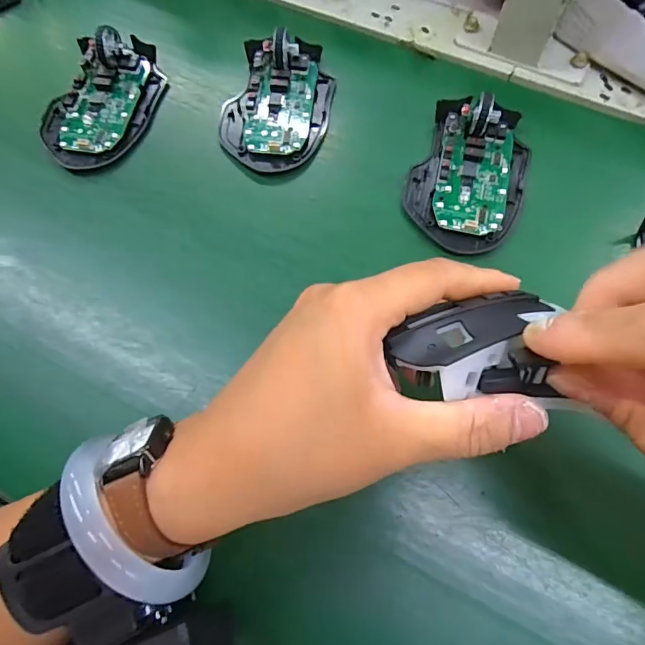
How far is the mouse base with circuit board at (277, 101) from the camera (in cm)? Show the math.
Edges: (277, 28), (277, 174)
True span ≈ 10.2 cm
Apparent span = 174 - 28 = 146 px
Focal length ≈ 450 px
Distance from the camera = focal length × true span / apparent span = 450 × 10.2 / 146 = 31.4 cm
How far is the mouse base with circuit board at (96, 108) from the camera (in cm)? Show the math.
Edges: (135, 35), (72, 172)
True span ≈ 10.5 cm
Apparent span = √((135 - 72)² + (172 - 35)²) = 151 px
Distance from the camera = focal length × true span / apparent span = 450 × 10.5 / 151 = 31.3 cm
